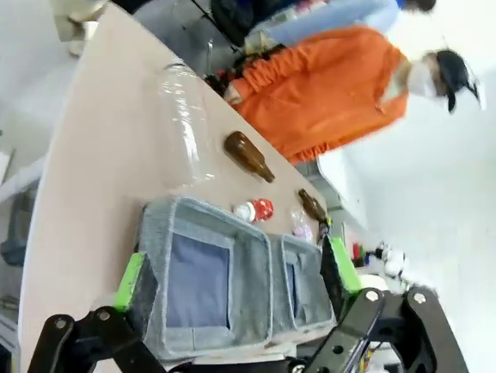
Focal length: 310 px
Operator: Determine whether the brown bottle located at (237, 145) is narrower than 3 cm.
Robot: nope
Operator: Please report the distance between the lens and the brown bottle located at (237, 145). Answer in centimeters.
Robot: around 71.0 cm
